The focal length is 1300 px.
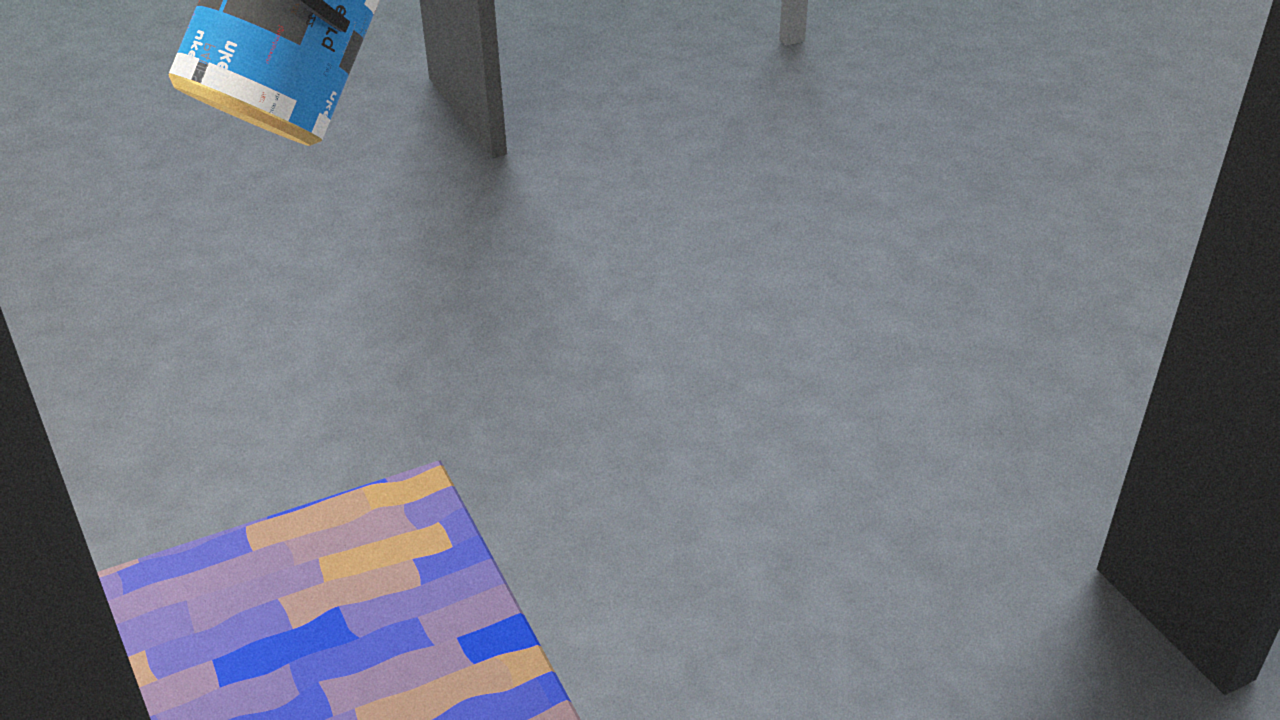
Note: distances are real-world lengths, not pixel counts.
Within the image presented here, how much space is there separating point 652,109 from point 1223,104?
50.30 inches

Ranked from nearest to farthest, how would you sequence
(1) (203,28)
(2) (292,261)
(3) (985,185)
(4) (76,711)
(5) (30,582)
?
1. (5) (30,582)
2. (4) (76,711)
3. (1) (203,28)
4. (2) (292,261)
5. (3) (985,185)

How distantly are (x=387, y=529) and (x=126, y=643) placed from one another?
15.0 cm

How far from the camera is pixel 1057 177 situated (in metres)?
2.675

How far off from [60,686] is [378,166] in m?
2.480

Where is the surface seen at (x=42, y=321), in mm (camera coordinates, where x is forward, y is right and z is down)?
(2327, -1069, -69)

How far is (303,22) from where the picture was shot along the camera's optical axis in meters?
0.582

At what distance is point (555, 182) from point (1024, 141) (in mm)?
1011

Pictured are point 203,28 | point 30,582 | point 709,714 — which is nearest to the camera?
point 30,582

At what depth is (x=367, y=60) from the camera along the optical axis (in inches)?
123.09

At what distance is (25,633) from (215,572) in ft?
1.366

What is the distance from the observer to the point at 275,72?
58.1cm

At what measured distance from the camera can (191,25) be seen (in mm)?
591

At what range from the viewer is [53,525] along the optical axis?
0.326 metres

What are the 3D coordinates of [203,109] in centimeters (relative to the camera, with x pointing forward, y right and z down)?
(294.2, -98.7, -56.7)

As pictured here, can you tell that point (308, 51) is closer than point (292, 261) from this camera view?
Yes

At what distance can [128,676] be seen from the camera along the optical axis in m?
0.377

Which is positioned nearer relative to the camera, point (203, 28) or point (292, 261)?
point (203, 28)

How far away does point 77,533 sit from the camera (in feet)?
1.133

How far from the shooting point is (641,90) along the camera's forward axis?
9.816 feet

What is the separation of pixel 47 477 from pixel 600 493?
166.2 cm

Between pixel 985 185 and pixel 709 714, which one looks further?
pixel 985 185

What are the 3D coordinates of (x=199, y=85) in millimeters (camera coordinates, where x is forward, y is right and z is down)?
(578, -196, -122)
